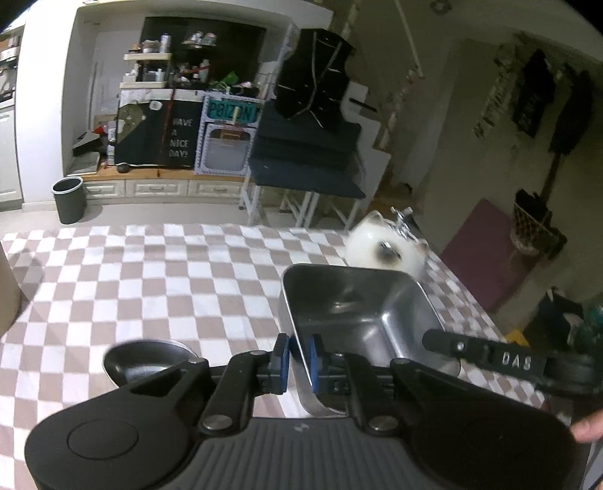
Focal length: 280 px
Question: Along the viewing direction, how far away is the spot at 419,297? No need to be exact. Tell me briefly.
Answer: 0.2 m.

Question: how far away is the spot at 233,60 from the camera in this shot
No need to be exact. Tell me briefly.
Answer: Roughly 1.6 m.

Question: distance from camera to the spot at 448,79? No need to be exact. Tell me briefly.
Answer: The spot at 448,79 sits about 1.9 m away.

Question: The spot at 104,154 or the spot at 533,209, farther from camera? Tell me briefly.
Answer: My answer is the spot at 104,154.

